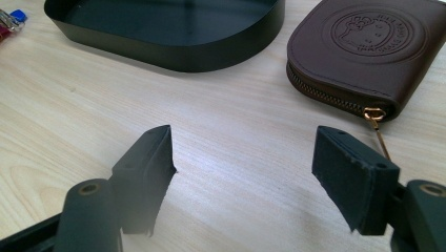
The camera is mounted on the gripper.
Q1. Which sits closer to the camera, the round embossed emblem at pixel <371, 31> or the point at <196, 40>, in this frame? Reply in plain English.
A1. the round embossed emblem at pixel <371, 31>

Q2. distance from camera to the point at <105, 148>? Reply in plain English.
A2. The point at <105, 148> sits about 6.9 inches away.

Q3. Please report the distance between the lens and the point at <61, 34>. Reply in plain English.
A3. Somewhere near 11.1 inches.

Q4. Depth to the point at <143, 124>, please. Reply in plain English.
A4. Depth: 7.1 inches.

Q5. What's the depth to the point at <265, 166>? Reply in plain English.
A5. Depth: 5.7 inches.

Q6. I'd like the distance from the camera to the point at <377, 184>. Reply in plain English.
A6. Roughly 2.6 inches from the viewpoint.

